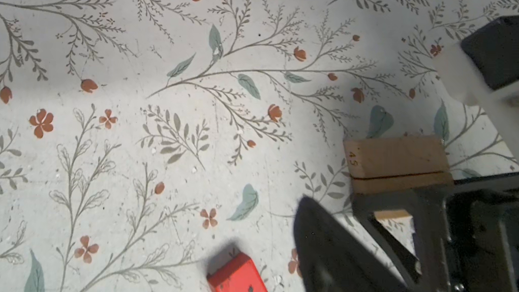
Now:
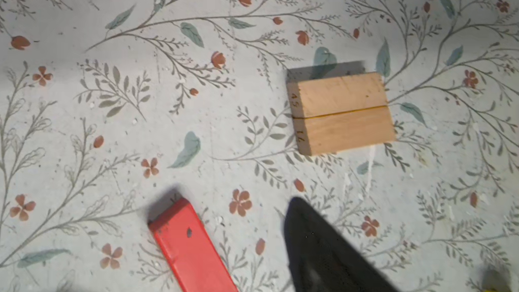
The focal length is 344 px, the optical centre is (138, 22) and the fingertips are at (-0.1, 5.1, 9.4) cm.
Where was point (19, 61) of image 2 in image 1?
[87, 103]
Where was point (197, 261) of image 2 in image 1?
out of view
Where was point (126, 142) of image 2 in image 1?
[185, 190]
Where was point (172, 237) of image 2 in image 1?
out of view
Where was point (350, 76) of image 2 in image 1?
[408, 137]
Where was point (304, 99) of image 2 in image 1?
[363, 158]
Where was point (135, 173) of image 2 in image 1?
[195, 222]
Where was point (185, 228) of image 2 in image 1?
[247, 285]
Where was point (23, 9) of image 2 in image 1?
[92, 54]
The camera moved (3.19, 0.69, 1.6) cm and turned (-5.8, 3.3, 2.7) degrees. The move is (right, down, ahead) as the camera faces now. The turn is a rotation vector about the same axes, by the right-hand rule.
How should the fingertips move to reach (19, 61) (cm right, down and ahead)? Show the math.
In image 1: (87, 103)
Lens distortion: small
Without the rotation = (87, 103) rotated by (5.8, -3.3, -2.7) degrees = (71, 70)
Parallax in x = 71 - 19 = 52 px
Pixels from centre = 71 - 138 = -67 px
Depth = (focal length · move right - pixels from centre · move ahead) / parallax = (344 · 3.19 - (-67) · 1.6) / 52 = (1097.36 - (-107.2)) / 52 = 1204.56 / 52 = 23.2 cm
Right of the camera = (x - centre x) · depth / focal length = (19 - 138) · 23.2 / 344 = -8.0 cm
Down from the camera = (y - centre y) · depth / focal length = (61 - 22) · 23.2 / 344 = 2.6 cm
From the fingertips = (right, down, depth) - fingertips = (-8.0, 2.6, 23.2) - (-0.1, 5.1, 9.4) = (-7.9, -2.5, 13.8) cm
Is that point where the fingertips would close? no
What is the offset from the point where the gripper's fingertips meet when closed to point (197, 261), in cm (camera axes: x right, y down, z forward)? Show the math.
In image 1: out of view, so can't triangulate
Estimated depth ≈ 21.2 cm
Right of the camera ≈ 3.7 cm
Down from the camera ≈ 13.8 cm
From the fingertips = (right, down, depth) - fingertips = (3.7, 13.8, 21.2) - (-0.1, 5.1, 9.4) = (3.8, 8.7, 11.8) cm
Is that point where the fingertips would close? no
